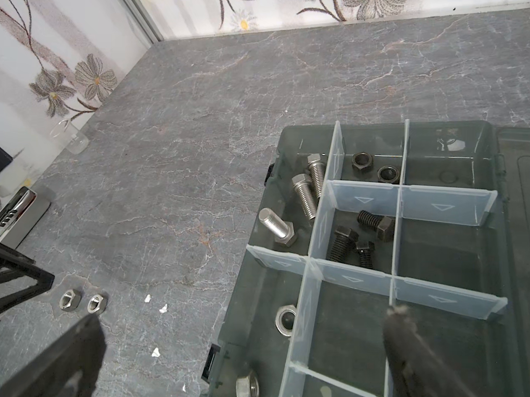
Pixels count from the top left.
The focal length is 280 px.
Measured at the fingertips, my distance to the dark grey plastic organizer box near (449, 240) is 0.24 m.
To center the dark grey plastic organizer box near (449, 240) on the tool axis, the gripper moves 0.18 m to the right and 0.08 m down.
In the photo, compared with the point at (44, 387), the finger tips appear higher.
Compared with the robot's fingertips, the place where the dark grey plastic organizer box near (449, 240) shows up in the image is higher.
